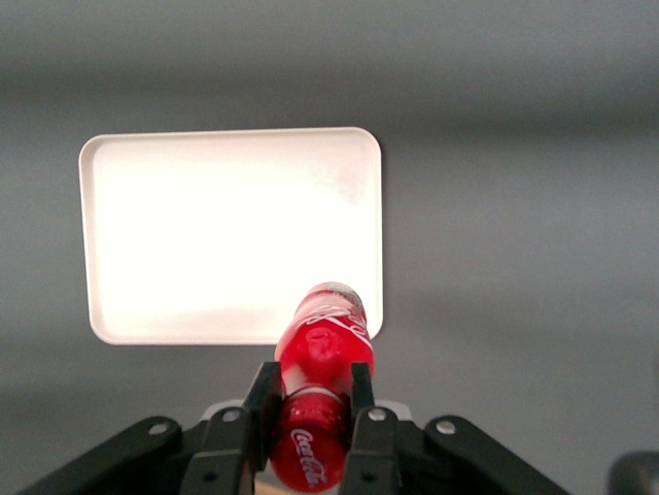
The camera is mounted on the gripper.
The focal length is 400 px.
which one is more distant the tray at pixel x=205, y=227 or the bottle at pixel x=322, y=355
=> tray
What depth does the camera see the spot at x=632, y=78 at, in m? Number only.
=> 0.469
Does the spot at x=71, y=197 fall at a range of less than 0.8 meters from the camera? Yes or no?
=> Yes
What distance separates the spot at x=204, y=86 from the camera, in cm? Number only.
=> 48.7
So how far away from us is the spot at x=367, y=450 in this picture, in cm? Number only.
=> 9.0
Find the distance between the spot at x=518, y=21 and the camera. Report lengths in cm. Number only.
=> 46.9
